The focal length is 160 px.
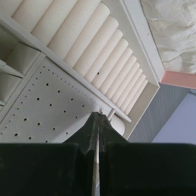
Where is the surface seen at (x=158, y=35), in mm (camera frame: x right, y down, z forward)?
(61, -62, 158)

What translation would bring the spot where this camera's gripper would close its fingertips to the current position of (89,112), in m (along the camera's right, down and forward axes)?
(-0.009, -0.004, 0.007)

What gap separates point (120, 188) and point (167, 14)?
0.457 feet

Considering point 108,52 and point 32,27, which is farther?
point 108,52

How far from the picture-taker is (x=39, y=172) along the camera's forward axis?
0.03 m

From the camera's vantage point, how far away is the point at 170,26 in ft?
0.46

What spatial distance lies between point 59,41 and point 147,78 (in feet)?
0.46

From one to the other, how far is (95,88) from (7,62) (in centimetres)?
7.2

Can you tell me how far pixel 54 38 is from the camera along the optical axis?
0.11 meters

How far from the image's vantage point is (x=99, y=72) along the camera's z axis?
154 millimetres

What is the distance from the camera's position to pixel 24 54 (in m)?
0.10

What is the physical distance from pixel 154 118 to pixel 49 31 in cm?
45.4

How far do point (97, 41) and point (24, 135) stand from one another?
93mm

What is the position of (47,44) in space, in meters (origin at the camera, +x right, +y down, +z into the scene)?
(-0.034, -0.036, 0.108)

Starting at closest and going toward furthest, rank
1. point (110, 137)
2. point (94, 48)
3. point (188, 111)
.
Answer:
1. point (110, 137)
2. point (94, 48)
3. point (188, 111)

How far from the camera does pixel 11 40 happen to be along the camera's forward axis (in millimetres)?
115

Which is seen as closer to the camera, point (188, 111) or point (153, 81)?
point (153, 81)

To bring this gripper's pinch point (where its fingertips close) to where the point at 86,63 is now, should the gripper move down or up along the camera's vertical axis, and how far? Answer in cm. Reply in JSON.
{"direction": "up", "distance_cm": 4.7}

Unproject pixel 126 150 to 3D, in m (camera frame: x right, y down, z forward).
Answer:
(0.006, 0.011, 0.033)

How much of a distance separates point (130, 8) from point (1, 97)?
0.12 metres

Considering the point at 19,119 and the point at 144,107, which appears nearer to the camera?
the point at 19,119

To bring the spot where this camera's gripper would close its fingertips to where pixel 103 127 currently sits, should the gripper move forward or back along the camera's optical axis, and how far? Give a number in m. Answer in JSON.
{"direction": "back", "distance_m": 0.045}

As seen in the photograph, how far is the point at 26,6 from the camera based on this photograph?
9.1cm

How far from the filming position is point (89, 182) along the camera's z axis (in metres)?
0.07

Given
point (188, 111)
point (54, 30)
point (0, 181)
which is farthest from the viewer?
point (188, 111)

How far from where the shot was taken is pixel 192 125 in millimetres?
597

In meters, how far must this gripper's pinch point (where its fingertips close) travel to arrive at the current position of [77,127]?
0.02
